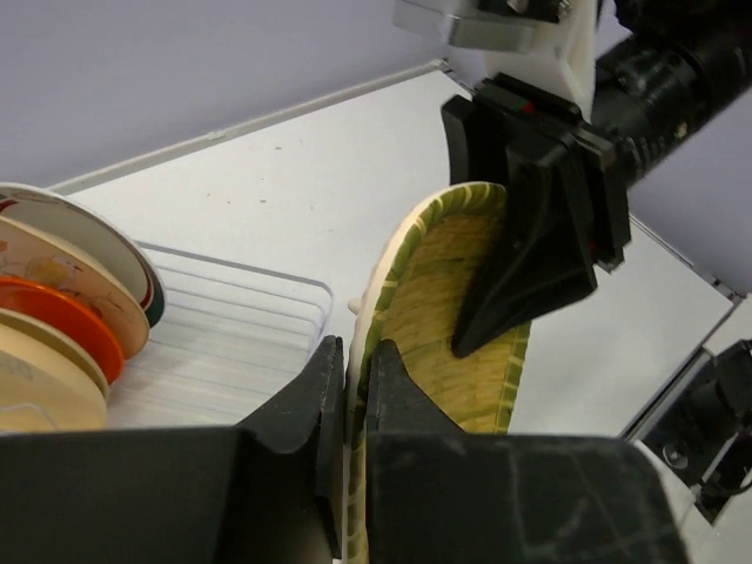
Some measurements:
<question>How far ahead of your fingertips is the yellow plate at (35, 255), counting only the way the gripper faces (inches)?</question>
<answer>7.8 in</answer>
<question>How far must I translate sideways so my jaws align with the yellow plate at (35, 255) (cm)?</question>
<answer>29.9 cm to the left</answer>
